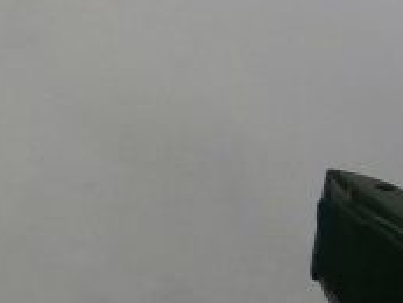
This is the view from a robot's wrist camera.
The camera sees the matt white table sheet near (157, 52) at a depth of 237 mm.
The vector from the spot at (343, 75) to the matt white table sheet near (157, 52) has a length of 82 mm.
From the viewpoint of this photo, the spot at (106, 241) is 170 mm away.
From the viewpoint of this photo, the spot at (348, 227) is 94 mm away.
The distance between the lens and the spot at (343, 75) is 241 mm.
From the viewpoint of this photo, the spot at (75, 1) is 257 mm away.
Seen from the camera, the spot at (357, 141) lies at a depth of 216 mm.
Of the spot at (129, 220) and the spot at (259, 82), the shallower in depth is the spot at (129, 220).
